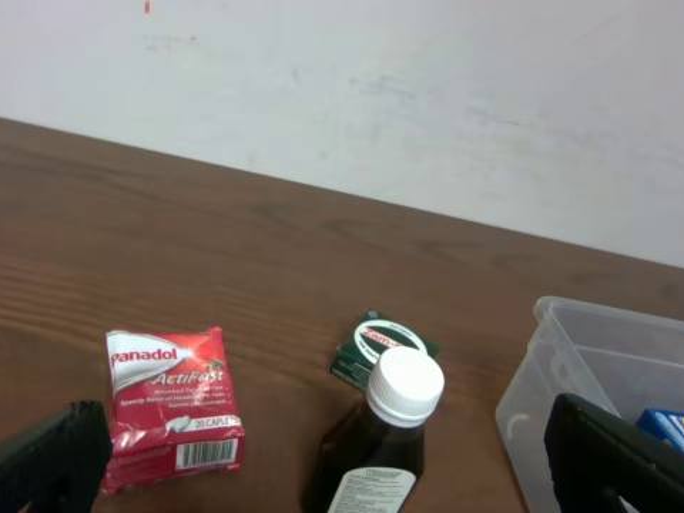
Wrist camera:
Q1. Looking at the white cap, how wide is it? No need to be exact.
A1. 3cm.

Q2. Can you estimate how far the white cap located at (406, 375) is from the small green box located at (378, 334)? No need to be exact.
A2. 15cm.

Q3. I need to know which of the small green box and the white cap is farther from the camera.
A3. The small green box.

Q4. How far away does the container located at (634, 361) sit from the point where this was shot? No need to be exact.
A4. 31cm.

